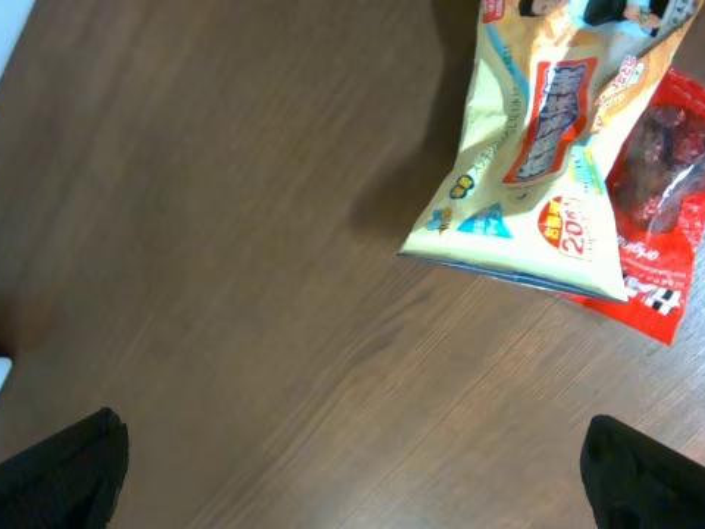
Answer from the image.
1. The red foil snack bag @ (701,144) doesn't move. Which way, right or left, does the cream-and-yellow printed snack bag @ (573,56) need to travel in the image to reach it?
right
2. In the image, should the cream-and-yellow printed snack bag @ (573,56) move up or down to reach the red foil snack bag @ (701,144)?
down
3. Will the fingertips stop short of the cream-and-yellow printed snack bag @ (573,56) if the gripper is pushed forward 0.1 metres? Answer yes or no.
yes
